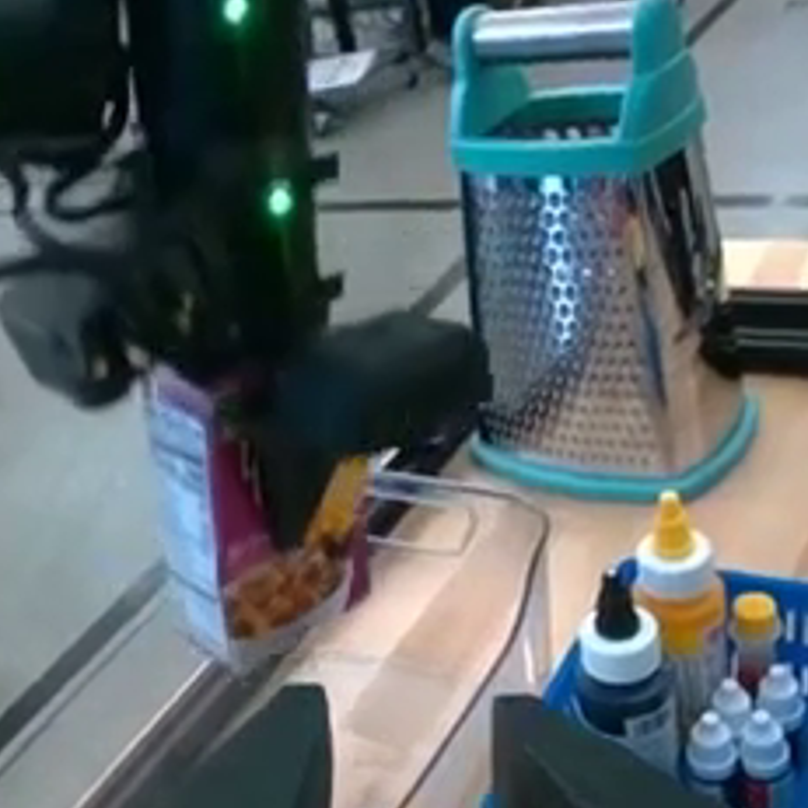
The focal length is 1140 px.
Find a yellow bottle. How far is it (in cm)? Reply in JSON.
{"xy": [683, 585], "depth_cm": 41.7}
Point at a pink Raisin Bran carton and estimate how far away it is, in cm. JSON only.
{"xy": [253, 592], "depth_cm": 43.1}
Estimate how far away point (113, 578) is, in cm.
220.5
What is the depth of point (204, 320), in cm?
35.8
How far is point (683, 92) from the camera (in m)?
0.523
